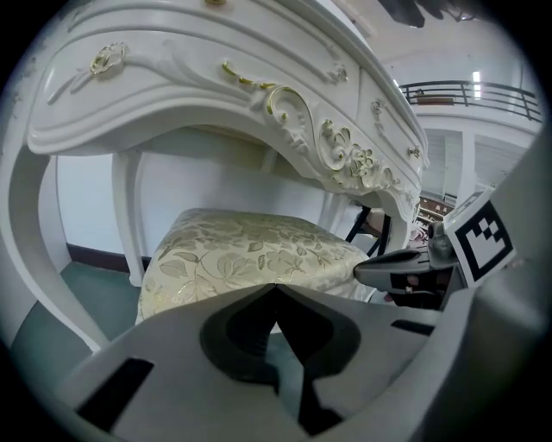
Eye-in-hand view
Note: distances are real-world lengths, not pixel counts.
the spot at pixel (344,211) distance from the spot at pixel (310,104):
69 cm
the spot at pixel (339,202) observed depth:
64 cm
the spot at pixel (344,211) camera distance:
68 cm
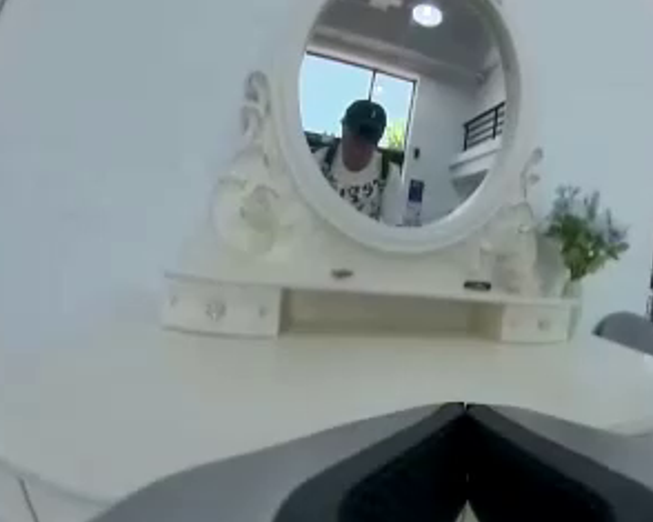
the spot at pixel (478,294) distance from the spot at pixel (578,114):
55 cm
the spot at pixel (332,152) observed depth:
65 cm
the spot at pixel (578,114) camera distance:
62 cm
